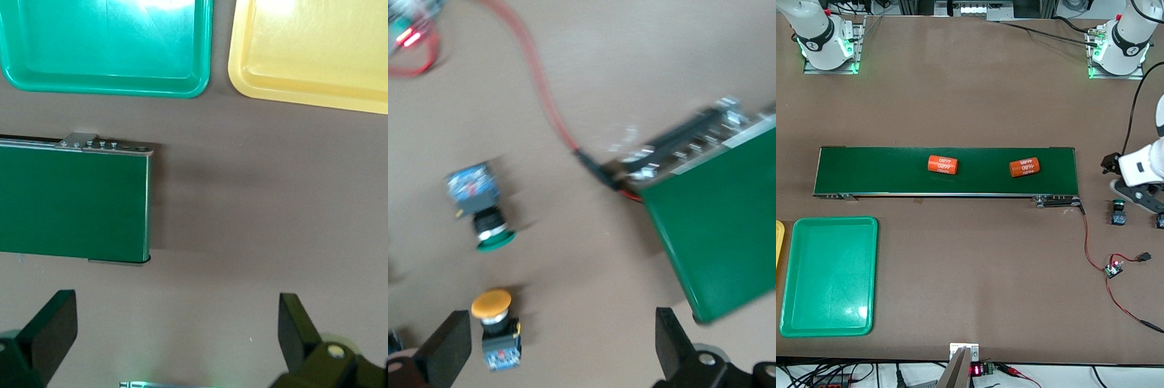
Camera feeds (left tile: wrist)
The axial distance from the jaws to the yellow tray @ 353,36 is 10.6in.
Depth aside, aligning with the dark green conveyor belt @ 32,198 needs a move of 7.8in to the left and 0.1in up.
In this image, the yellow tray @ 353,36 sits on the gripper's right.
